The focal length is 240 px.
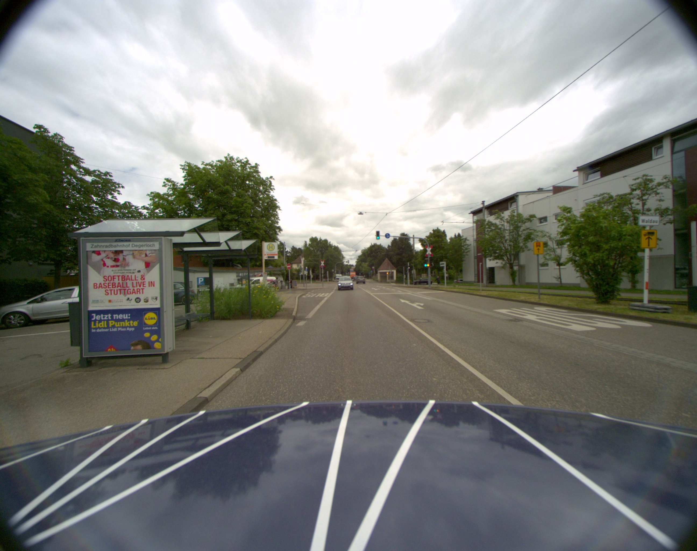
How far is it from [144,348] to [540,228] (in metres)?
34.1

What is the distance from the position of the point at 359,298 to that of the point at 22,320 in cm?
1593

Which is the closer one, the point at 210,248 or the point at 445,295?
the point at 210,248

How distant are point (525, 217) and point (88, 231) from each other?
38177 millimetres

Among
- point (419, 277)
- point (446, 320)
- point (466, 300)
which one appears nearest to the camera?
point (446, 320)

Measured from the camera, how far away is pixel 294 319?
1010 cm

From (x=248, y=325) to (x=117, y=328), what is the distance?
4.47 meters

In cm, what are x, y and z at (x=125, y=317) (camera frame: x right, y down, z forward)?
(-379, 67, 414)

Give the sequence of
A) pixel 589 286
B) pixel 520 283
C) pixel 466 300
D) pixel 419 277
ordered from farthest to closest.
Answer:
1. pixel 419 277
2. pixel 520 283
3. pixel 466 300
4. pixel 589 286

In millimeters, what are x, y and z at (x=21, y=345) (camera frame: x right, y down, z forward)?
(-8870, 1826, 6613)

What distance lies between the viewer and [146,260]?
414 centimetres

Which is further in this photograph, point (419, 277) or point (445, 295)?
point (419, 277)

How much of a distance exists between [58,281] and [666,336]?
27.8 metres

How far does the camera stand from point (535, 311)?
10208mm

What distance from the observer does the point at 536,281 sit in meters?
27.7

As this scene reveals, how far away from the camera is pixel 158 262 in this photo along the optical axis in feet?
13.7

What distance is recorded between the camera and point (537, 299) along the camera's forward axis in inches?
512

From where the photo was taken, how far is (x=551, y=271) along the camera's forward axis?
25905 millimetres

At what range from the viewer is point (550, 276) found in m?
26.0

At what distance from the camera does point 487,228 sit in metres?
28.9

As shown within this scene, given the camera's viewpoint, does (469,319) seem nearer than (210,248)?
No

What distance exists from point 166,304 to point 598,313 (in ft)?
42.3

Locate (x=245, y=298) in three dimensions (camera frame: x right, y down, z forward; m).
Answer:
(-3.78, 0.72, 8.86)
